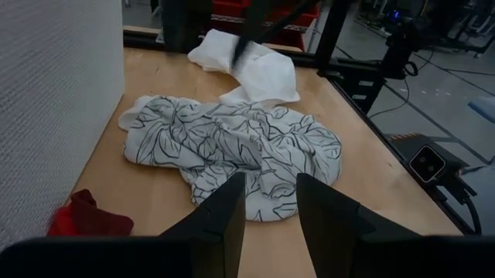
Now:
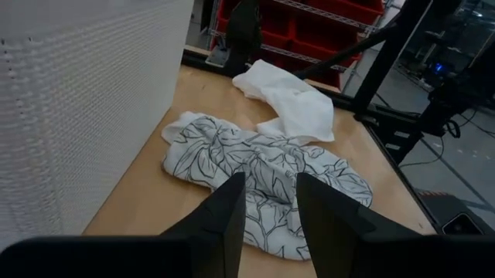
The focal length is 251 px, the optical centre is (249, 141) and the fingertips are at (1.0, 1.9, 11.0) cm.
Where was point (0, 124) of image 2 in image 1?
out of view
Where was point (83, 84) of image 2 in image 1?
out of view
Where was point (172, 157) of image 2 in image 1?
[131, 145]
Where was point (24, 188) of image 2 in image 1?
out of view
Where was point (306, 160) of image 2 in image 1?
[270, 122]
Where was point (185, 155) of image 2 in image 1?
[145, 140]
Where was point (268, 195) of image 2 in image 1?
[238, 164]
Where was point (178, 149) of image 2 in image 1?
[136, 135]
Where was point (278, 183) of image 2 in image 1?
[244, 150]
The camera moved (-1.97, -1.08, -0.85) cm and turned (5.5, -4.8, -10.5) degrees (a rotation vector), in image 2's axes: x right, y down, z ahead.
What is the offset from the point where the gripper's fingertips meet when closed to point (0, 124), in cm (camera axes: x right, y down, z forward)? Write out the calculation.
In image 1: out of view, so can't triangulate
Estimated depth ≈ 12.0 cm
Right of the camera = (x - centre x) × depth / focal length = (0 - 249) × 12.0 / 251 = -11.9 cm
Down from the camera = (y - centre y) × depth / focal length = (124 - 141) × 12.0 / 251 = -0.8 cm
Offset = (right, down, depth) - fingertips = (-11.9, -0.8, 12.0) - (1.0, 1.9, 11.0) = (-12.9, -2.7, 1.0) cm
Would the fingertips close on that exact spot? no
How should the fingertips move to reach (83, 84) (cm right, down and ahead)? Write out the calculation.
In image 1: out of view, so can't triangulate
Estimated depth ≈ 15.8 cm
Right of the camera = (x - centre x) × depth / focal length = (83 - 249) × 15.8 / 251 = -10.4 cm
Down from the camera = (y - centre y) × depth / focal length = (84 - 141) × 15.8 / 251 = -3.6 cm
Offset = (right, down, depth) - fingertips = (-10.4, -3.6, 15.8) - (1.0, 1.9, 11.0) = (-11.4, -5.5, 4.8) cm
Would the fingertips close on that exact spot? no
